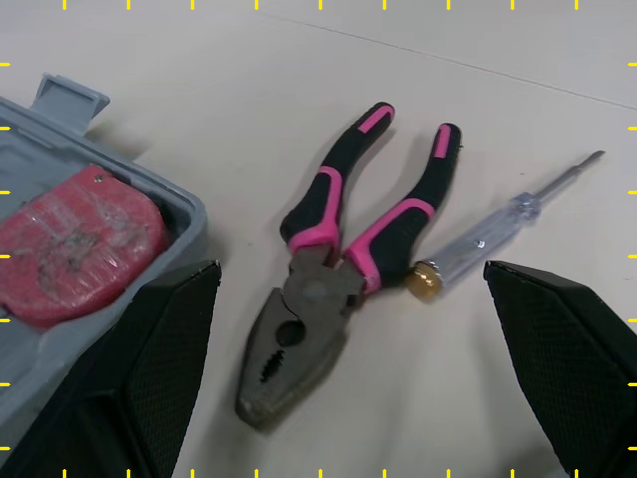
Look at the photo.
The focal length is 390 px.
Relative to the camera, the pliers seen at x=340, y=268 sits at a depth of 13.7 cm.
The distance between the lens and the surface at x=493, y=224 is 15.9 cm.
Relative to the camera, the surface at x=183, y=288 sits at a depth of 7.9 cm.
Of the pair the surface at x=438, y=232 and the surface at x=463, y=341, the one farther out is the surface at x=438, y=232.
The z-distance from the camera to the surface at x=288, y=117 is 21.1 cm.
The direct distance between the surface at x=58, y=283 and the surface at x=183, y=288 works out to 7.5 cm.
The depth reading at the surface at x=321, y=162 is 18.8 cm.
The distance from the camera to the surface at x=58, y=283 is 12.6 cm.
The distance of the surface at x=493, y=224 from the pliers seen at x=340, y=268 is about 7.1 cm.
